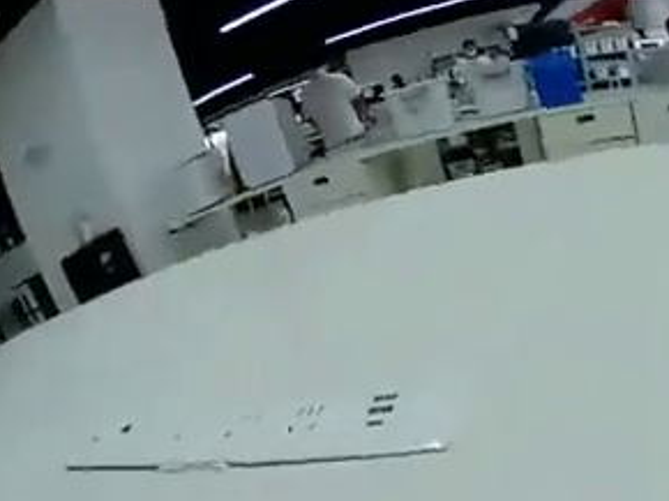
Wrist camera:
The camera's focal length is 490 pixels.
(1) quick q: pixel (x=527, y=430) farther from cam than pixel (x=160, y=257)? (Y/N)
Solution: N
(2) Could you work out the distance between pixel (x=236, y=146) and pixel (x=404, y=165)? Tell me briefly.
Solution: About 0.95 m.
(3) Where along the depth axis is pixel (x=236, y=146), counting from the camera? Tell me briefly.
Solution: Estimated at 2.28 m.
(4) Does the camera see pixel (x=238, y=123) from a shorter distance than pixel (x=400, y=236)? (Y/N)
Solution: N
